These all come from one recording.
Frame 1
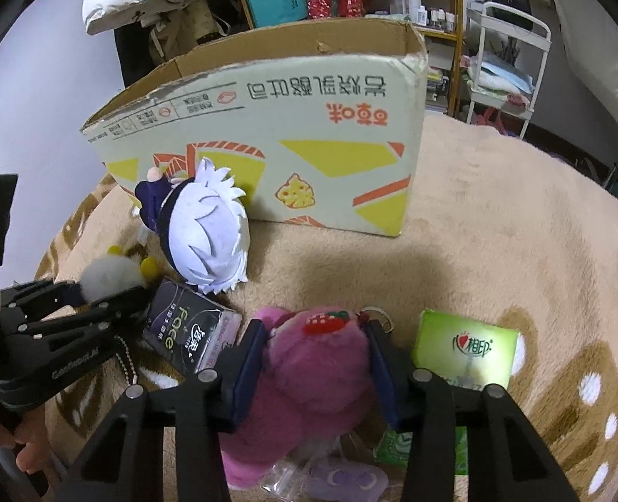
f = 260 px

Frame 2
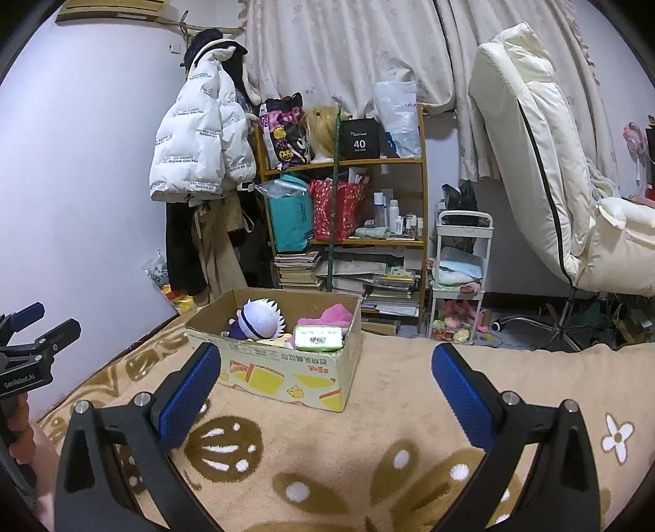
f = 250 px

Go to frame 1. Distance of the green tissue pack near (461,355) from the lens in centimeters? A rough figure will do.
That's 9 cm.
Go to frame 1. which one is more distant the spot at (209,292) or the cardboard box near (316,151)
The spot at (209,292).
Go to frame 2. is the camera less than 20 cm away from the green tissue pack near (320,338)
no
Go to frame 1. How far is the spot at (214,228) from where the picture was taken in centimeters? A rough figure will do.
That's 12 cm.
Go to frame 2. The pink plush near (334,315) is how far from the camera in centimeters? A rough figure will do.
Around 37 cm.
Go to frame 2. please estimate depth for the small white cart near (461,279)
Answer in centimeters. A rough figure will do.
Around 80 cm.
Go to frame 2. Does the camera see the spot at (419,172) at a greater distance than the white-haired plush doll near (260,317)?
yes
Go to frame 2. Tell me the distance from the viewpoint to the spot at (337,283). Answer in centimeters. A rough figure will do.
The camera is 114 cm from the spot at (337,283).
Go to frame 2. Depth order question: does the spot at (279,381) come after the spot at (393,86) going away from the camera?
no
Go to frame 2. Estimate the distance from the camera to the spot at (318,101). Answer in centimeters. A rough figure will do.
101 cm from the camera.
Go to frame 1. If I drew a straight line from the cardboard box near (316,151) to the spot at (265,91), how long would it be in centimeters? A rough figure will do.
Close to 4 cm.
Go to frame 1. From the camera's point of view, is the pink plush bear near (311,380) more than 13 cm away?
no
